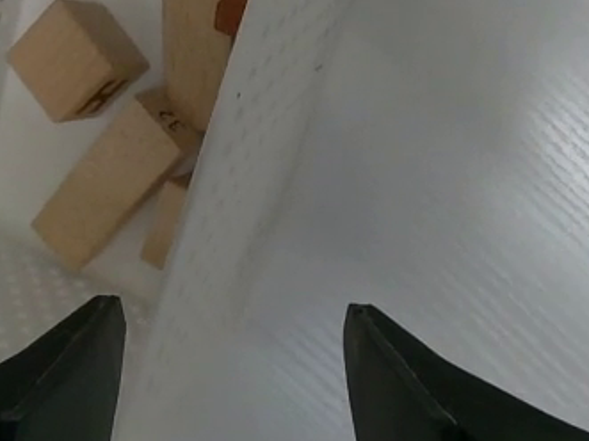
Looking at this photo, is pixel (504, 303) or pixel (217, 208) farther from where the picture was taken?
=> pixel (504, 303)
At what distance from the camera does pixel (98, 212) appear in centimeters? Roughly is fine. Leave out the unit.
=> 24
How long would a straight line from pixel (504, 303) to pixel (563, 301) be in centimeters? Roughly is fine. Leave out the unit.
=> 2
Estimate, in the real 3D scene, the distance from pixel (347, 416) to pixel (427, 230). Answer in centimeters. Roughly is fine. Leave out the unit.
=> 8
How far is pixel (563, 301) from me, looking through this camera in centimeters? Roughly is fine. Leave out the unit.
=> 23
Depth reading at pixel (347, 416) in centimeters? Roughly is fine. Leave out the unit.
=> 26
